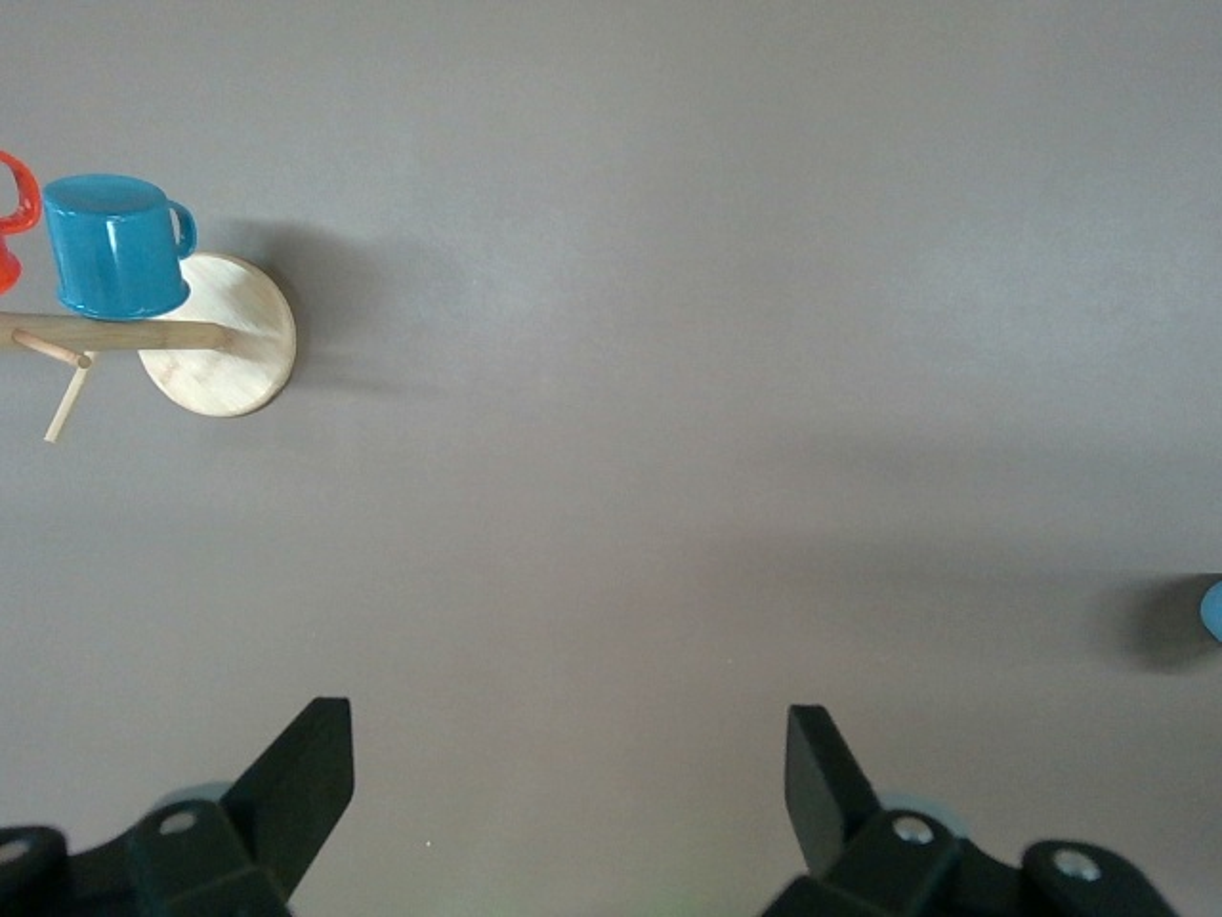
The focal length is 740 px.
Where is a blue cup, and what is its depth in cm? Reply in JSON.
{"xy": [117, 243], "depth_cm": 44.4}
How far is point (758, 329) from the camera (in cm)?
58.1
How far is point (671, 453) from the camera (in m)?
0.601
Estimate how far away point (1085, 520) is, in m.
0.593
